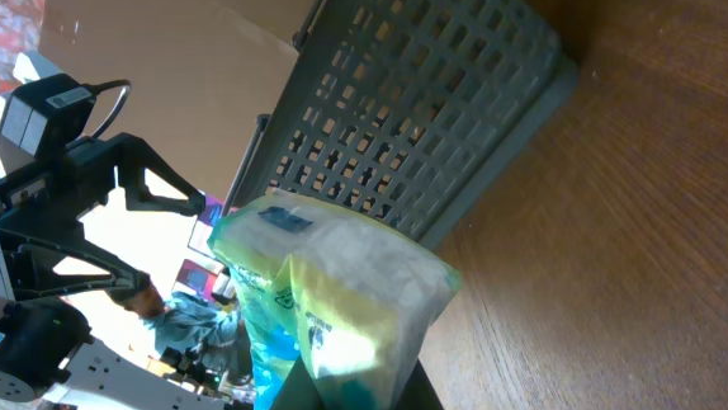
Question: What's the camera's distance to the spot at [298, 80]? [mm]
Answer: Around 400 millimetres

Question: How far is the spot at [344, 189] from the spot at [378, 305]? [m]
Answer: Around 0.433 metres

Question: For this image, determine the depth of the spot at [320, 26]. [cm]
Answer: Around 37.1 centimetres

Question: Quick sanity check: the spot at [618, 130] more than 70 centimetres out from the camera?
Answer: No

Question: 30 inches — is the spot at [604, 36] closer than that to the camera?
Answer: Yes

